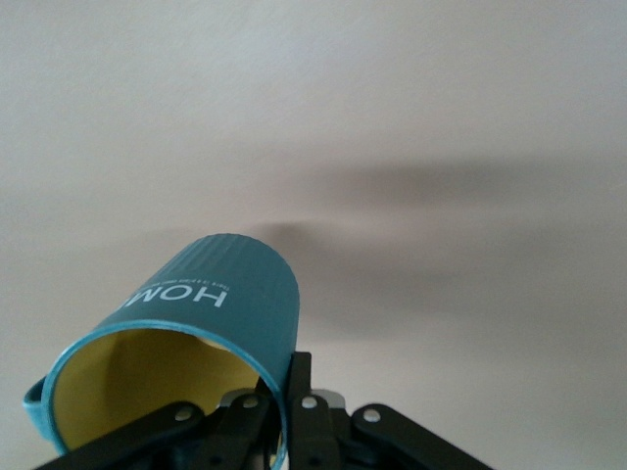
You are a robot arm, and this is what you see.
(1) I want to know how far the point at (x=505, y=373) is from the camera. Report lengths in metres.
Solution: 0.316m
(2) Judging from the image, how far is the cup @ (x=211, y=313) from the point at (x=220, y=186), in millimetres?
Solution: 175mm
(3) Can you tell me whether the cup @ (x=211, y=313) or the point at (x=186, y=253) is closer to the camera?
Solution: the cup @ (x=211, y=313)
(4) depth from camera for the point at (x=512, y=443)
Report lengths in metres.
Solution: 0.340m
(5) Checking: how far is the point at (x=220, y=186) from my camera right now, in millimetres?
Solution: 278mm
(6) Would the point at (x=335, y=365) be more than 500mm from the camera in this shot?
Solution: no
